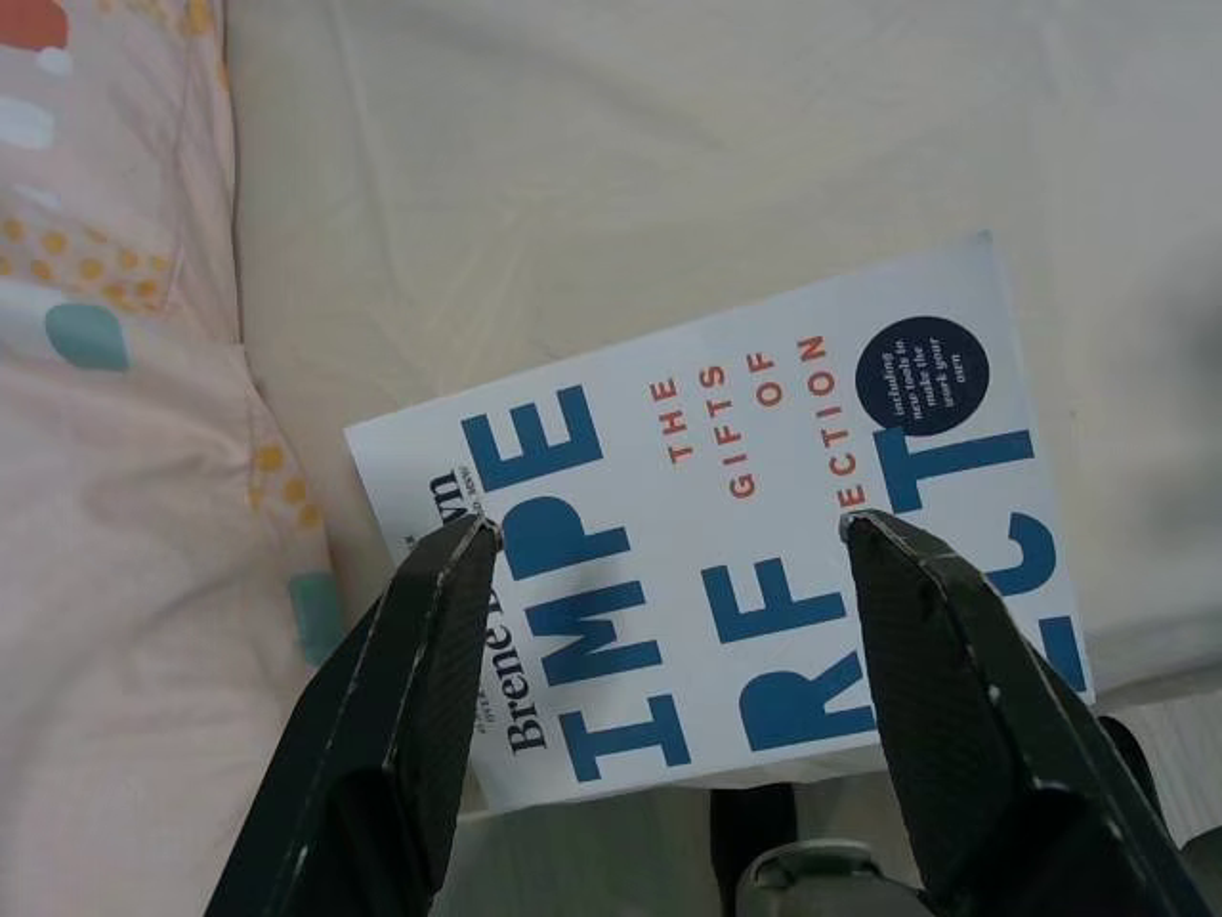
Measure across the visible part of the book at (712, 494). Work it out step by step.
Real span ≈ 14.3 cm
Opposite edges: (666, 332), (789, 759)
Span in the image = √((789 - 666)² + (759 - 332)²) = 444 px
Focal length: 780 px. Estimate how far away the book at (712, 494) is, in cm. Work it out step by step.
Distance = focal length × real span / span in the image = 780 × 14.3 / 444 = 25.1 cm
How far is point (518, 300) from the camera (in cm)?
31.7
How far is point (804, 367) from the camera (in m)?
0.238
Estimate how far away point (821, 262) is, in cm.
29.1
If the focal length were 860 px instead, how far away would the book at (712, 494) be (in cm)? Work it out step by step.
Distance = focal length × real span / span in the image = 860 × 14.3 / 444 = 27.7 cm
